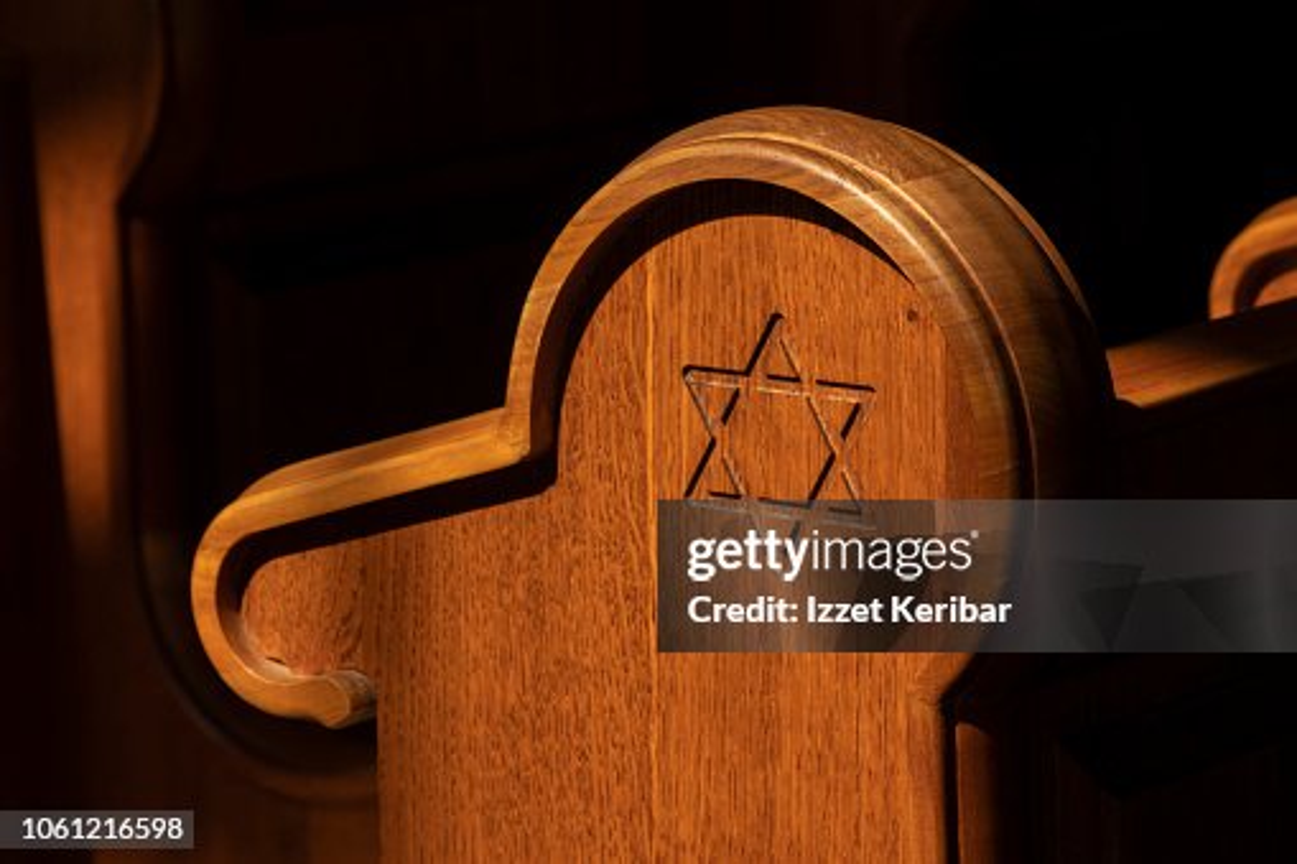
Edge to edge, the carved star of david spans 0.1 m.
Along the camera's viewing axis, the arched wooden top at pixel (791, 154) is 1.7 m out.
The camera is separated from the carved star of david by 1.7 m.
